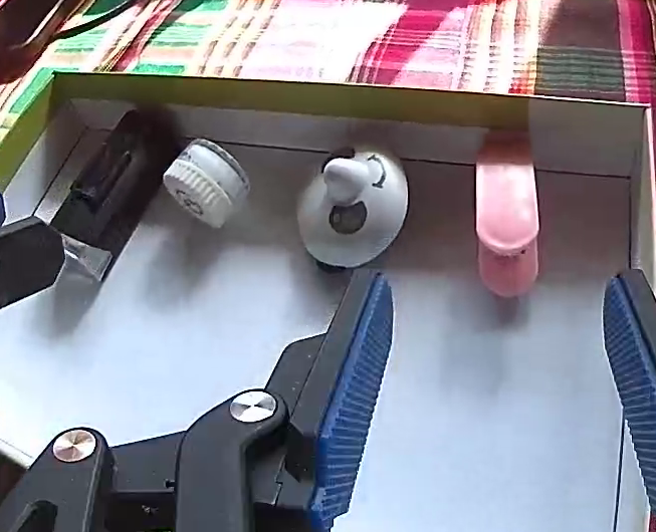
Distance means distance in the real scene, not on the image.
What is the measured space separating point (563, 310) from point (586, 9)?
14.9 centimetres

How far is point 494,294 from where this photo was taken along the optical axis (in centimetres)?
18.3

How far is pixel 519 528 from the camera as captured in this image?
0.483ft

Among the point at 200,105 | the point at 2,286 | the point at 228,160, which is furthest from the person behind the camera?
the point at 200,105

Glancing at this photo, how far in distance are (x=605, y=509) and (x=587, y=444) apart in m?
0.019

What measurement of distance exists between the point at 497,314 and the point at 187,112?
139 mm

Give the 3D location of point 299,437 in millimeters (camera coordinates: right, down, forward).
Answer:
(-5, 23, 83)

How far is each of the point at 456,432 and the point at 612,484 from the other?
0.146 feet

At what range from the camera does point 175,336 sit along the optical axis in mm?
205

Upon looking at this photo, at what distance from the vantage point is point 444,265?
19.2cm

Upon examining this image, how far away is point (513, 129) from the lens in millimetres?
186

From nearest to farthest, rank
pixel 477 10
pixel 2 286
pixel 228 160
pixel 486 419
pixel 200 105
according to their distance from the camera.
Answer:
pixel 2 286, pixel 486 419, pixel 228 160, pixel 200 105, pixel 477 10

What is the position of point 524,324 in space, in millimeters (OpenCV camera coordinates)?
(57, 18, 175)

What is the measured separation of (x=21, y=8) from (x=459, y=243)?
0.329 m

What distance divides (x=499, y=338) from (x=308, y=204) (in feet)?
0.241

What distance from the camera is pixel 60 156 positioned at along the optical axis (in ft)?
0.854

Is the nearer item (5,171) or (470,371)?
(470,371)

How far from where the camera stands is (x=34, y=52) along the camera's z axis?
321 mm

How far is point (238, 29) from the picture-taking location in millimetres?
288

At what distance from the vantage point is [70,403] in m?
0.202

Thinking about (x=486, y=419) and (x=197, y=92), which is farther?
(x=197, y=92)

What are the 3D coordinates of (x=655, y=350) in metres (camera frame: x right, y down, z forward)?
(0.049, 0.015, 0.085)

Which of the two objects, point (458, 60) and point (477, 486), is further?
point (458, 60)
